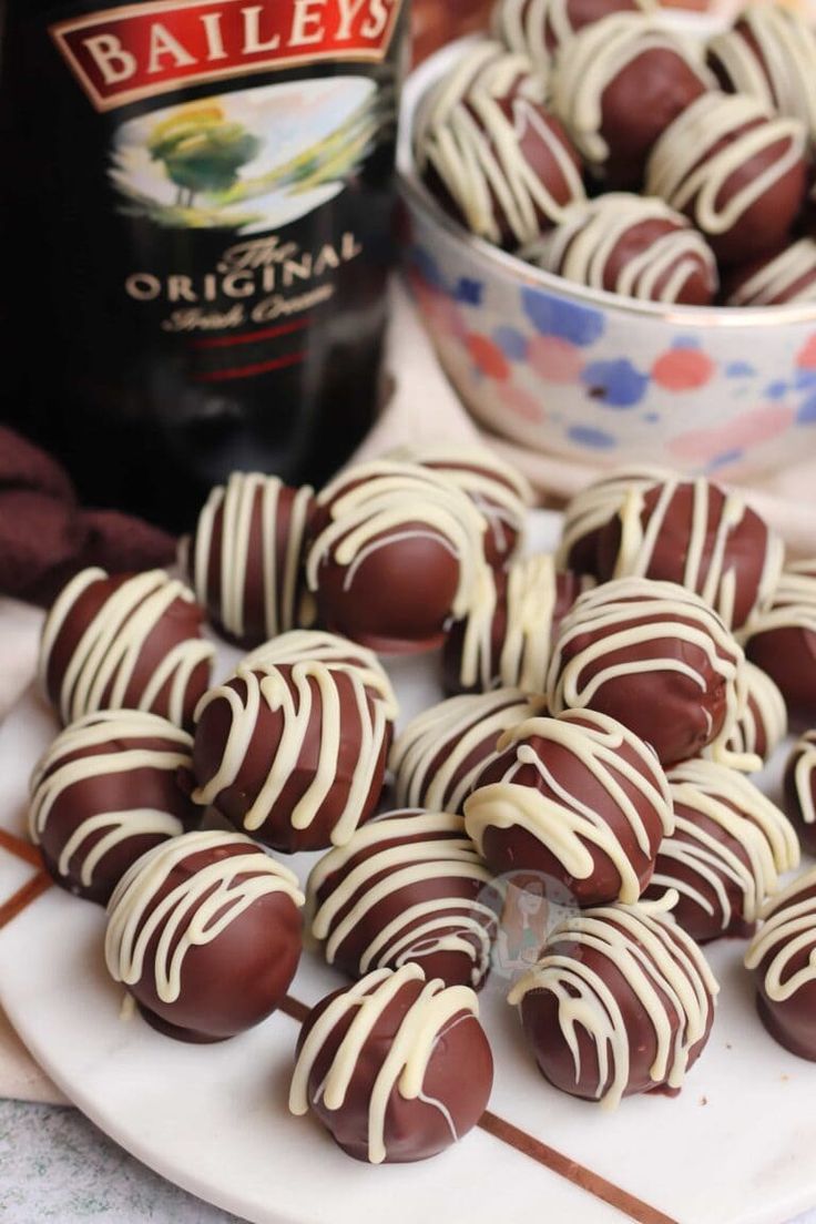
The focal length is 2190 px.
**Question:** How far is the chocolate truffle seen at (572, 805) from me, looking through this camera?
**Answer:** 34.6 cm.

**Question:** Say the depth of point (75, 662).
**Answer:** 38.9 cm.

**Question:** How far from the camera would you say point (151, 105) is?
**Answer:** 39.3 cm.

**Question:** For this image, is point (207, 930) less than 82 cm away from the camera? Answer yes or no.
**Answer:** Yes.

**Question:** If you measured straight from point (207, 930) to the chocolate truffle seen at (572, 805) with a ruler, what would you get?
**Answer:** 6.1 cm.

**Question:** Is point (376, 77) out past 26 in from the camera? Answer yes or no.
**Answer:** No.

